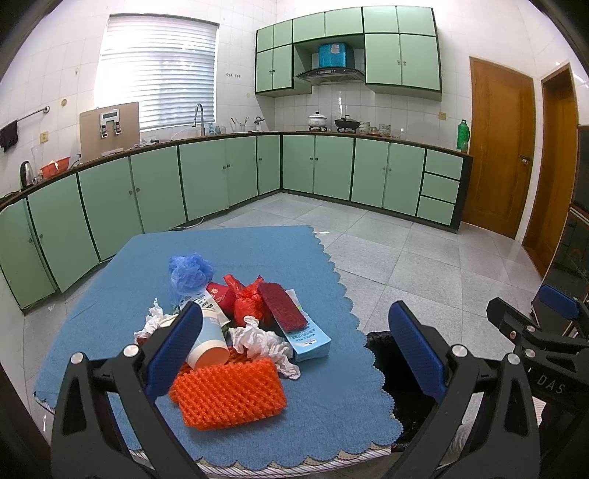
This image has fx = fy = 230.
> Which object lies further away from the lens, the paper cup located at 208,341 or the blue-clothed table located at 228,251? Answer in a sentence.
From the camera's viewpoint, the farther of the paper cup located at 208,341 and the blue-clothed table located at 228,251 is the blue-clothed table.
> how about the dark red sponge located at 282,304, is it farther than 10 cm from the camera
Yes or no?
yes
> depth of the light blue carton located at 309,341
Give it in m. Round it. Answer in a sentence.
The light blue carton located at 309,341 appears at a camera distance of 0.25 m.
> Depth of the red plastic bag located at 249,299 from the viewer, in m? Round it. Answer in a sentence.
The distance from the camera to the red plastic bag located at 249,299 is 0.29 m.
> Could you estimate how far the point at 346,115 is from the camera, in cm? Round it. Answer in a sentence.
The z-distance from the camera to the point at 346,115 is 239 cm.
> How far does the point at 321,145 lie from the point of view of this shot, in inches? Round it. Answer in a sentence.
Along the camera's viewing axis, the point at 321,145 is 87 in out.
